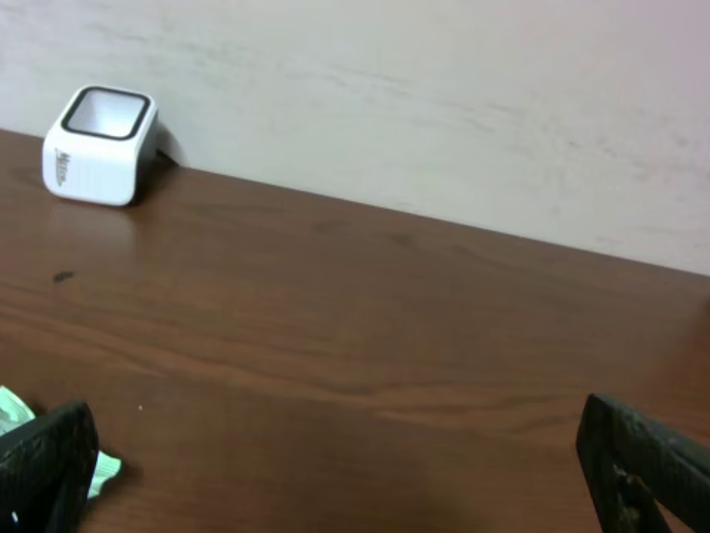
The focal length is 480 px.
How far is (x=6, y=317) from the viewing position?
31.5cm

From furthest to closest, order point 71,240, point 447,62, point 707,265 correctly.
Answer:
point 707,265 > point 447,62 > point 71,240

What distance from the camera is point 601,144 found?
23.15 inches

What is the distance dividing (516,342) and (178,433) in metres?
0.297

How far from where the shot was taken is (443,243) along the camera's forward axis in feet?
1.896

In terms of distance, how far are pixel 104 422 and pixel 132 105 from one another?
14.18 inches

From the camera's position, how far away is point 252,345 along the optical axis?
0.350 metres

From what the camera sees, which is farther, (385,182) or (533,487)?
(385,182)

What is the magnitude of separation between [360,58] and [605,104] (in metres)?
0.288

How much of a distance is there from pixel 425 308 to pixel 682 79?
1.331 feet

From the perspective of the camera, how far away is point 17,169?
49.2 cm

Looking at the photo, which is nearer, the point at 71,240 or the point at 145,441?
the point at 145,441

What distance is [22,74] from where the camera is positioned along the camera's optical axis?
1.774ft

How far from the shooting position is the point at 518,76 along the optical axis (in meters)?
0.548

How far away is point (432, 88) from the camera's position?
21.80 inches

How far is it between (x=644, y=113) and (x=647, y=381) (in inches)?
12.62

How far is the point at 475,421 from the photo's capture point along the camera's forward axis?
34.0cm

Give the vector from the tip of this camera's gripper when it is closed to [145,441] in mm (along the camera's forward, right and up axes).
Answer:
(169, -113, -64)

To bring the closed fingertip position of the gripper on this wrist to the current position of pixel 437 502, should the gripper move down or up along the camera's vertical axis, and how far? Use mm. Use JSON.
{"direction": "down", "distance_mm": 101}

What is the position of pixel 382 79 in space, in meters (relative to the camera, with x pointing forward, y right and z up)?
(0.547, 0.031, 0.213)

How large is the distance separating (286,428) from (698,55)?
0.588 m

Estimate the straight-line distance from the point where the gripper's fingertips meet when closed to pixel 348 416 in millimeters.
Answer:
230

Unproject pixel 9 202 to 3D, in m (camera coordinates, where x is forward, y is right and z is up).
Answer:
(0.436, -0.329, 0.061)

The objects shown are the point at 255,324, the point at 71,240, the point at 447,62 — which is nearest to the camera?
the point at 255,324

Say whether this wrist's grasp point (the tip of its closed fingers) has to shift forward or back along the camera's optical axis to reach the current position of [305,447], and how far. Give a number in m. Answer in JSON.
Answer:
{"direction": "forward", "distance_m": 0.192}

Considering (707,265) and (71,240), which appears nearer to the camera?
(71,240)

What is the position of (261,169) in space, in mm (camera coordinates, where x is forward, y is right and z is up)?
(600, -119, 122)
